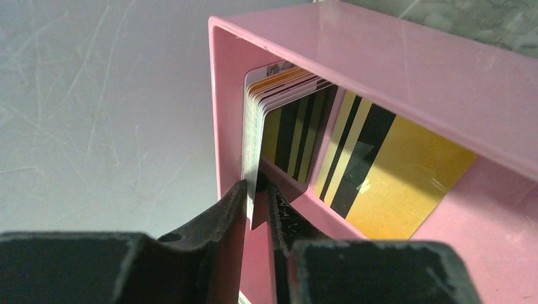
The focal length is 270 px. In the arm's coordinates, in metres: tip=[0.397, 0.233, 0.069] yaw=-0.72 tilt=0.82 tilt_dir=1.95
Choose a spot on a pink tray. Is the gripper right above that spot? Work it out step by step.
Pink tray: pixel (453, 82)
Going straight down, the gripper lands at: (288, 166)
Gap right in the image ≈ 0.073 m
Gap up in the image ≈ 0.073 m
Image right, in the arm's axes = (cos(yaw), sin(yaw)) = (cos(-0.72), sin(-0.72)) = (0.752, -0.659)
Image up, in the arm's axes = (-sin(yaw), cos(yaw)) = (0.659, 0.752)
Move = gap right × image right + gap up × image up = 0.073 × (0.752, -0.659) + 0.073 × (0.659, 0.752) = (0.103, 0.007) m
Target = tip + move = (0.397, 0.233) + (0.103, 0.007) = (0.500, 0.240) m
Length of the move = √(0.103² + 0.007²) = 0.103 m
Lined up (within 0.02 m)? 0.103 ≥ 0.02, so no
